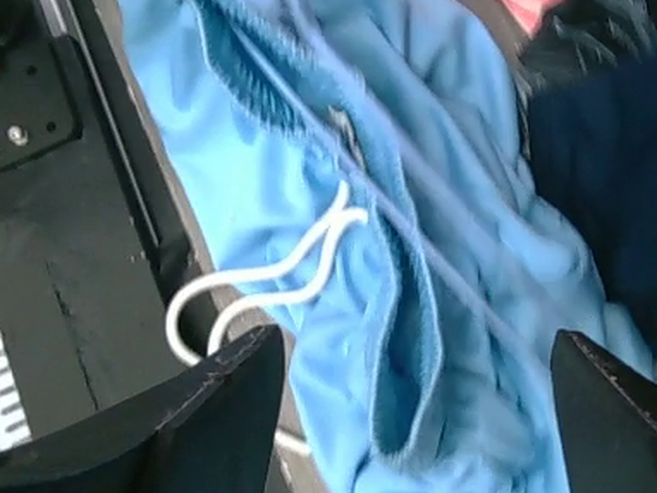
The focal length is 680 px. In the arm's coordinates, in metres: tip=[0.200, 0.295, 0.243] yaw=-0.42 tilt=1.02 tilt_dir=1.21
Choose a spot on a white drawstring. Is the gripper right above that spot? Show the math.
White drawstring: pixel (339, 219)
Spot straight below the gripper: (460, 352)
Offset right in the picture: about -0.060 m
Offset up in the picture: about 0.066 m
Picture right, in the arm's axes = (cos(yaw), sin(yaw)) = (cos(-0.42), sin(-0.42)) = (0.913, -0.408)
Picture up, in the arm's axes = (-sin(yaw), cos(yaw)) = (0.408, 0.913)
Move = offset right * picture right + offset up * picture up = -0.060 * (0.913, -0.408) + 0.066 * (0.408, 0.913) = (-0.028, 0.085) m
New position = tip + move = (0.200, 0.295) + (-0.028, 0.085) = (0.172, 0.380) m
Length of the move = sqrt((-0.028)^2 + 0.085^2) = 0.089 m
Lined up (within 0.02 m)? 0.089 >= 0.02, so no
